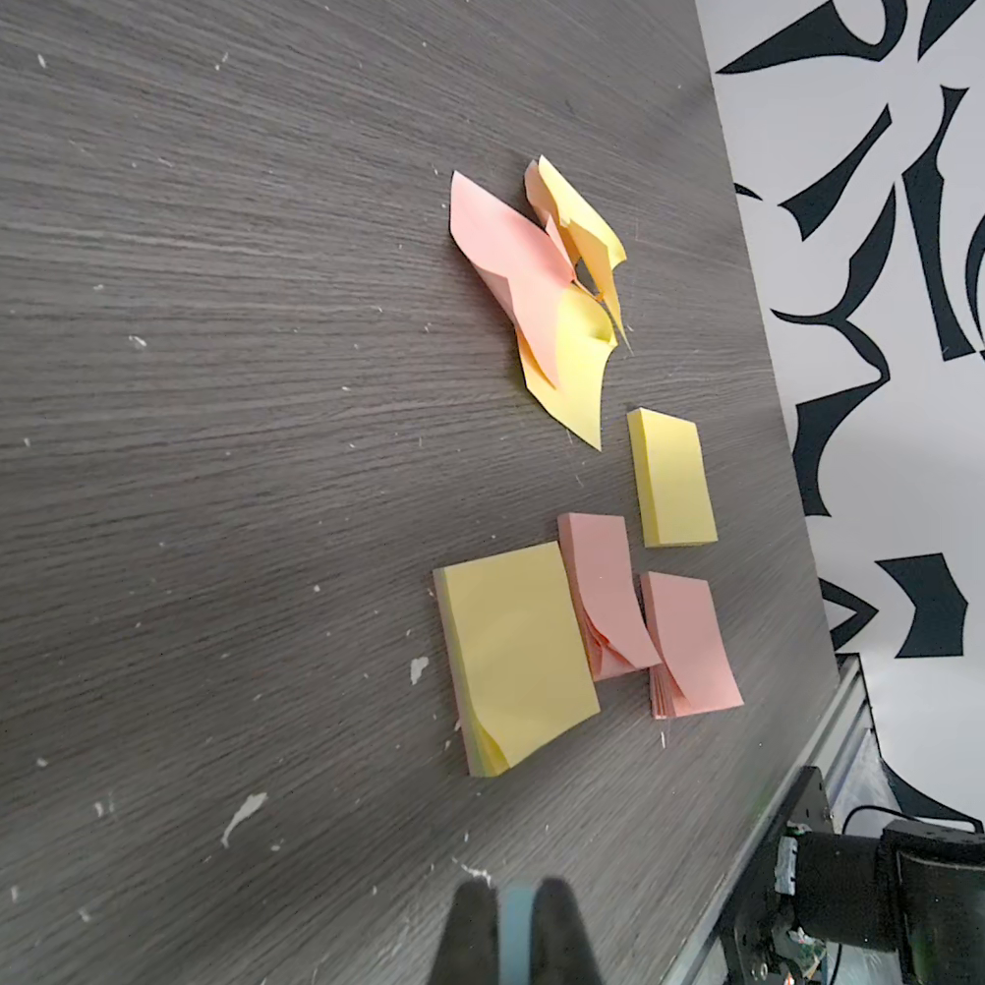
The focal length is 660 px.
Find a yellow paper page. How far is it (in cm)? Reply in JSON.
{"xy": [670, 471], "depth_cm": 40.6}
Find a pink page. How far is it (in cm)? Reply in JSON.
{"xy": [598, 565], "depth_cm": 32.8}
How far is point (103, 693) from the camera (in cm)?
16.2
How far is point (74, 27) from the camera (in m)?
0.18
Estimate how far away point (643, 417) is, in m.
0.39
